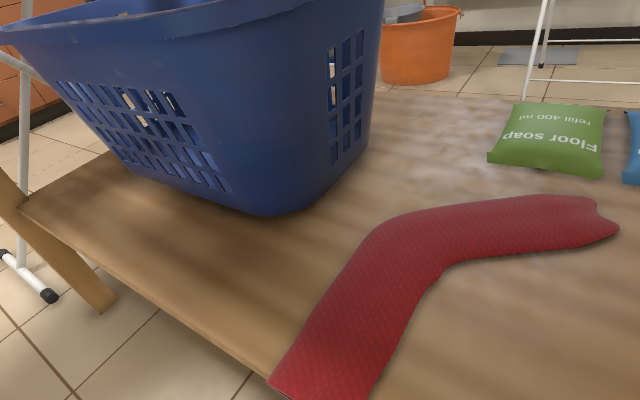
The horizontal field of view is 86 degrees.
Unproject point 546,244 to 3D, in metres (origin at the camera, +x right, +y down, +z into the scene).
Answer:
(0.234, 0.046, 0.353)

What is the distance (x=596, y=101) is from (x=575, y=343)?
1.235 meters

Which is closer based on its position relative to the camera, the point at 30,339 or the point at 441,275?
the point at 441,275

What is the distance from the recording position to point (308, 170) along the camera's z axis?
43.7 centimetres

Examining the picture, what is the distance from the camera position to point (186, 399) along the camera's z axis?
24.55 inches

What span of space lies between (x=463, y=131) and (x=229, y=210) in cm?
39.6

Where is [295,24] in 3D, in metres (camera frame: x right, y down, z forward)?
(-0.023, -0.161, 0.315)

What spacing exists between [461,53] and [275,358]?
186.1 cm

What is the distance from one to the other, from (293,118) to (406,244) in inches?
7.37

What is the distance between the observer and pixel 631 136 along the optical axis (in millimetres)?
455

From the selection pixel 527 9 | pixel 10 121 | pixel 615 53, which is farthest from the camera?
pixel 10 121

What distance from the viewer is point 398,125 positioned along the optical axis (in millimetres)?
620

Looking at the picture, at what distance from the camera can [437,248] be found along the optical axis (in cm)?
37.2

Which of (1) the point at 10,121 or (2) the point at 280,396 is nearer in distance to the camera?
(2) the point at 280,396

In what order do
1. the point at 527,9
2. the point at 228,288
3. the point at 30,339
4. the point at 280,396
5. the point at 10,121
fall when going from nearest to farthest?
the point at 228,288
the point at 280,396
the point at 30,339
the point at 527,9
the point at 10,121

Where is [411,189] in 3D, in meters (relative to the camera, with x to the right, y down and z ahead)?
(0.126, -0.014, 0.472)

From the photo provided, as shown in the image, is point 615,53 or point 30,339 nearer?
point 30,339

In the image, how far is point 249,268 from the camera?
0.410 meters

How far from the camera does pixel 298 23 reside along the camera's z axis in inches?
12.49

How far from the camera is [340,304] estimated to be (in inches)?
13.30

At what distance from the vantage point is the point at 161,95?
1.230ft

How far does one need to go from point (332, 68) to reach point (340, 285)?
178.4 cm

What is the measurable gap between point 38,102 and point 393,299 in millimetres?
2465
